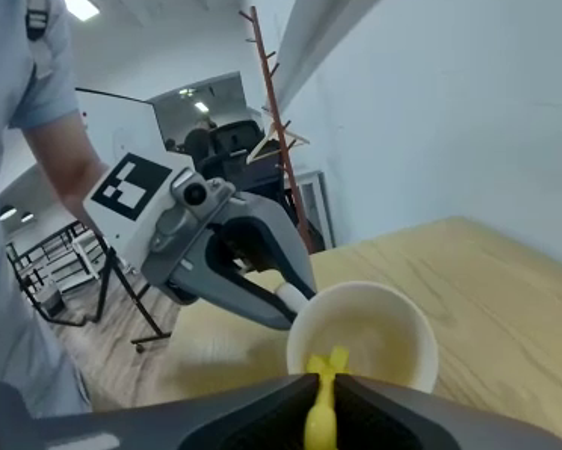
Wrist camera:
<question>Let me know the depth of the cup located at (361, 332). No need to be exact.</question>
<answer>120 millimeters.</answer>
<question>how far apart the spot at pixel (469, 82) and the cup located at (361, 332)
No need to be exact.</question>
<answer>506 millimeters.</answer>
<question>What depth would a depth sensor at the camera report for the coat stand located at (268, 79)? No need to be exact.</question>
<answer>1110 millimeters.</answer>
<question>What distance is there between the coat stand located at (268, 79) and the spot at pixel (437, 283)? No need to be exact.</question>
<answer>1215 millimeters.</answer>
